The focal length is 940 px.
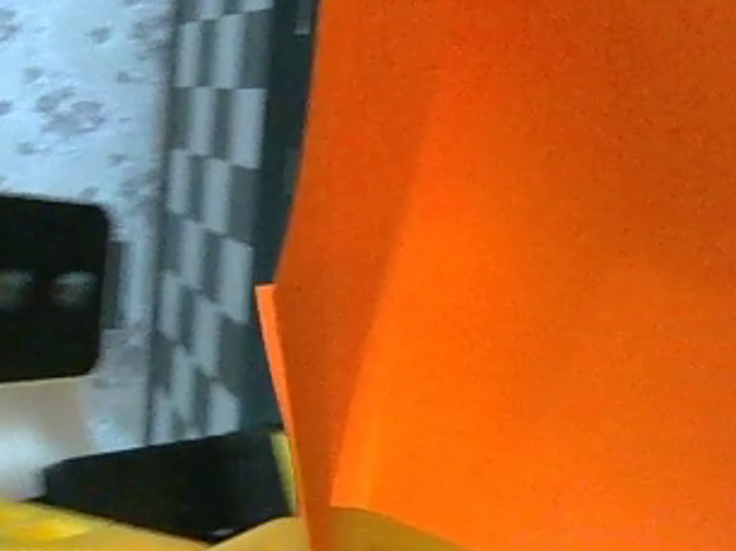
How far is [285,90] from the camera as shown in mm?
458

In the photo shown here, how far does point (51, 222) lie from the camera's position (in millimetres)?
212

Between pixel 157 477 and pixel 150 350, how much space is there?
0.428m

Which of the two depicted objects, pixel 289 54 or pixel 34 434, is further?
pixel 289 54

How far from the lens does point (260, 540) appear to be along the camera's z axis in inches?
3.37

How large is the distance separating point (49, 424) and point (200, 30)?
1.257 ft

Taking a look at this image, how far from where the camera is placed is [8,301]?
20.3 cm

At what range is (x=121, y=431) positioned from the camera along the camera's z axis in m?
0.712

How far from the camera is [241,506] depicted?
0.243 metres

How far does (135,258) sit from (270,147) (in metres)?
0.269

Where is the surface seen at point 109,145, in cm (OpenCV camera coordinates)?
(-18.8, -9.4, 66.7)

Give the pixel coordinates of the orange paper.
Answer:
[696,229]

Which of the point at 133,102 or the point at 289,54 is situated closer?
the point at 289,54

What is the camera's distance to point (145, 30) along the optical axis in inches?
25.94

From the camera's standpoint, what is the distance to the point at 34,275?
208mm

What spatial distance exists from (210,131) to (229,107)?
34 millimetres

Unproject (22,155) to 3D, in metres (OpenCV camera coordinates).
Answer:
(-0.243, -0.084, 0.643)
